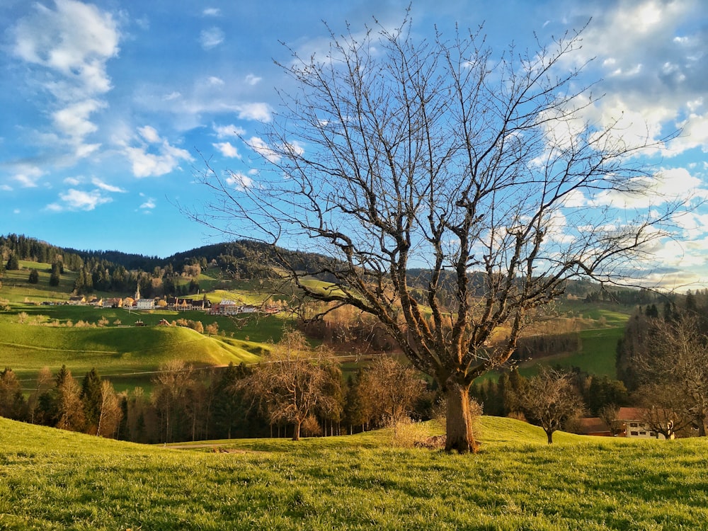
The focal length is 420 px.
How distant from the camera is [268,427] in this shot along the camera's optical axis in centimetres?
6450

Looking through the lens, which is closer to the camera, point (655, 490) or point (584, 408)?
point (655, 490)

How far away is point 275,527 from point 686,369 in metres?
37.1

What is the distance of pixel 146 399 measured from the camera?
71562 mm

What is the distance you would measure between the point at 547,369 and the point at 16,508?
80.6 metres

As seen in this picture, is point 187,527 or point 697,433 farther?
point 697,433

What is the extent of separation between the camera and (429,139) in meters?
11.3

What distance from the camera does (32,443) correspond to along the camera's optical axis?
21984 mm

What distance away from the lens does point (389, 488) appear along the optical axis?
7.12 meters

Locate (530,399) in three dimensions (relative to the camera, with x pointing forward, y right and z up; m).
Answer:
(51.38, 21.45, -16.29)

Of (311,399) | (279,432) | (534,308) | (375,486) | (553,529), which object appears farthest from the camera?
(279,432)

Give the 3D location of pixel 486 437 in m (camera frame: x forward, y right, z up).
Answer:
(39.50, 12.39, -16.09)

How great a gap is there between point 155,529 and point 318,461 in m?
5.01

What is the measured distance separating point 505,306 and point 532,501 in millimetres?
5056

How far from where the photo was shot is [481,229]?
1115 centimetres

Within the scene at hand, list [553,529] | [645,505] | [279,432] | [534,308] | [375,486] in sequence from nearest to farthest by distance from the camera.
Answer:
[553,529] < [645,505] < [375,486] < [534,308] < [279,432]

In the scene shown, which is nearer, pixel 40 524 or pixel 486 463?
pixel 40 524

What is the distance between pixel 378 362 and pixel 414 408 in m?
30.8

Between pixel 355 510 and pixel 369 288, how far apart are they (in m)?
6.26

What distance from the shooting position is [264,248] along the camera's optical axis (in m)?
11.4

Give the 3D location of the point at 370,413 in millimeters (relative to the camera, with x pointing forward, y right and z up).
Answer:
(63906, 2513, -22403)

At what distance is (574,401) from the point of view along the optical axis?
55000mm

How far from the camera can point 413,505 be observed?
618cm
